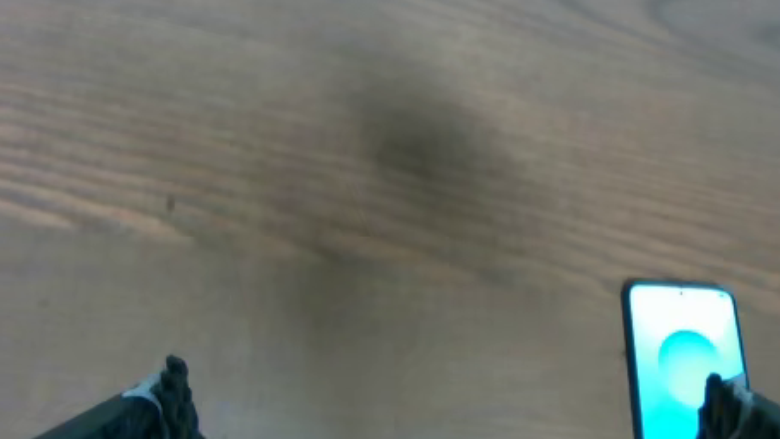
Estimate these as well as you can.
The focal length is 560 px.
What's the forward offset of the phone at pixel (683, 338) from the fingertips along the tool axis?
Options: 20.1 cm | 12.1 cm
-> 20.1 cm
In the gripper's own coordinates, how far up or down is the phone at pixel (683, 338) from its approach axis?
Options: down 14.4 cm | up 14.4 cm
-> down 14.4 cm
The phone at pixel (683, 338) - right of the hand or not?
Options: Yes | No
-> Yes
